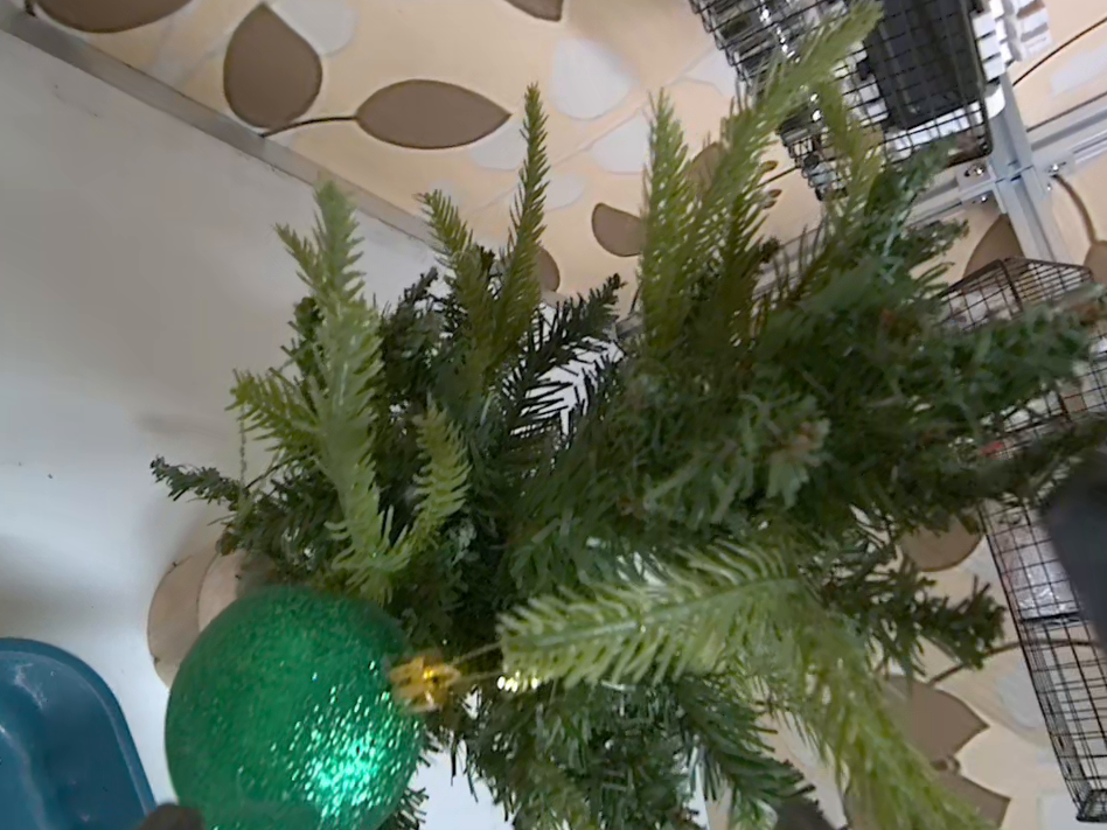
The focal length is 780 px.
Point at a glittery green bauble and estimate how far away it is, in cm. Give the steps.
Position in the image: (292, 741)
Edge pixels: (170, 701), (417, 756)
Size in pixels = sqrt((417 - 170)^2 + (756 - 701)^2) = 253 px
Real size: about 5.4 cm
Depth = focal length * real size / size in pixels = 780 * 5.4 / 253 = 16.6 cm
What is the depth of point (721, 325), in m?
0.224
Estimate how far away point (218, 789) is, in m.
0.156
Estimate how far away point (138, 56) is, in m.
0.507
